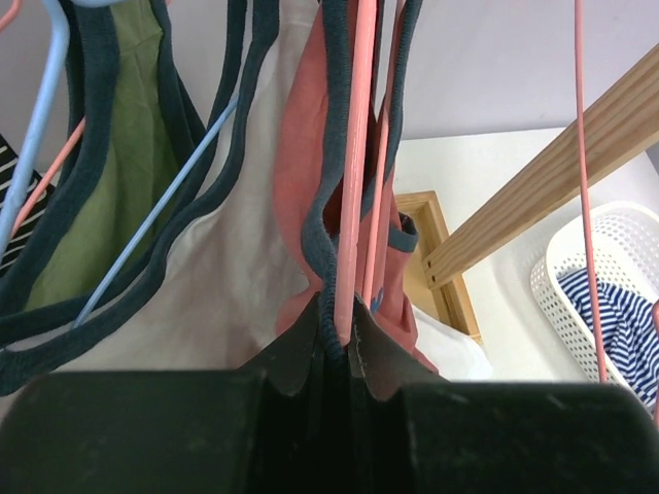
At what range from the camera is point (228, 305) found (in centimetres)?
34.9

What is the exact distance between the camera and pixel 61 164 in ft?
0.74

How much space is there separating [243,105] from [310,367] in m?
0.18

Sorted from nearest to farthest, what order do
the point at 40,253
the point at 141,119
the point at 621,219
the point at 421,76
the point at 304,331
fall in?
the point at 304,331 → the point at 40,253 → the point at 141,119 → the point at 421,76 → the point at 621,219

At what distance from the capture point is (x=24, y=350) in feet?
0.47

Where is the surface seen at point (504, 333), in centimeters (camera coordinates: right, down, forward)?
(25.6, 13.0, 60.4)

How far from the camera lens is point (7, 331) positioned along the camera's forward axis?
151mm

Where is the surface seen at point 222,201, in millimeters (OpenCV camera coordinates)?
(-67, -28, 241)

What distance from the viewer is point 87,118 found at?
21.8 cm

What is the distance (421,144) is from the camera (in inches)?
28.01

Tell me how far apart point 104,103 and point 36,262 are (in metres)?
0.10

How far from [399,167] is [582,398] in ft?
2.22

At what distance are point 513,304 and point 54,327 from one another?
60.7 cm

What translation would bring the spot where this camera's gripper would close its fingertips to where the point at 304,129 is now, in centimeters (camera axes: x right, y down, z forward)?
(-1.6, -7.9, 5.2)

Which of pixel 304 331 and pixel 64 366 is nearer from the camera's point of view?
pixel 304 331

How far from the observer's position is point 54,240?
0.23m

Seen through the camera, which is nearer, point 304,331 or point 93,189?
point 304,331

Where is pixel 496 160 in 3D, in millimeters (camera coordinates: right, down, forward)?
(292, -158, 723)

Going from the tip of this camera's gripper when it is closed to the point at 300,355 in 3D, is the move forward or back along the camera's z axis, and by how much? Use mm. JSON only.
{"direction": "back", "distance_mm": 63}

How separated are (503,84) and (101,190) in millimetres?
611

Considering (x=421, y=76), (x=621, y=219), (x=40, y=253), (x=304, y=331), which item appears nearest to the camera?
(x=304, y=331)

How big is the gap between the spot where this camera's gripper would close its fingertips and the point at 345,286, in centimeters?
3.7

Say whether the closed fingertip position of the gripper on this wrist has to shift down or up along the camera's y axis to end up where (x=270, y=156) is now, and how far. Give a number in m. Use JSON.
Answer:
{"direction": "up", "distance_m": 0.081}

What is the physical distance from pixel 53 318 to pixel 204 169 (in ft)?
0.35

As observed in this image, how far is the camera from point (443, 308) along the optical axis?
594 mm

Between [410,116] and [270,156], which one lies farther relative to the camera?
[410,116]

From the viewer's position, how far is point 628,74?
0.859 feet
